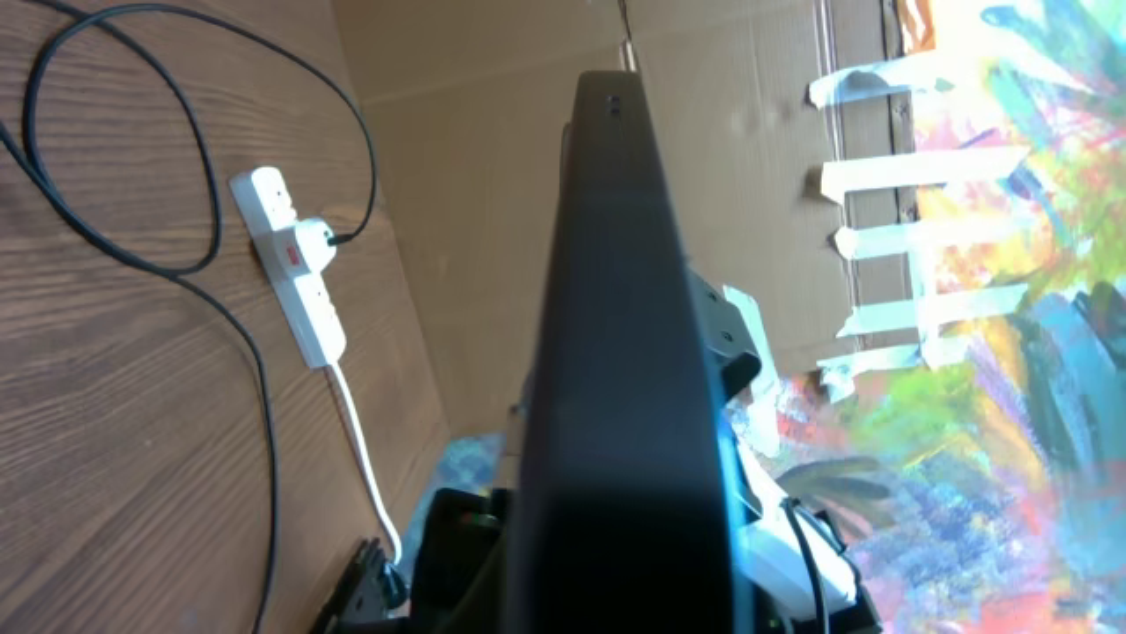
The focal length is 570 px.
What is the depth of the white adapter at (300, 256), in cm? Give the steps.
True size ≈ 20.4 cm
Edges: (262, 167), (342, 353)
Apparent size = √((342 - 262)² + (353 - 167)²) = 202 px
Depth = focal length · true size / apparent size = 570 · 20.4 / 202 = 57.6 cm
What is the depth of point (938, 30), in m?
0.852
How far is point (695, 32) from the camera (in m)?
0.859
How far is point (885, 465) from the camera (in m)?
1.027
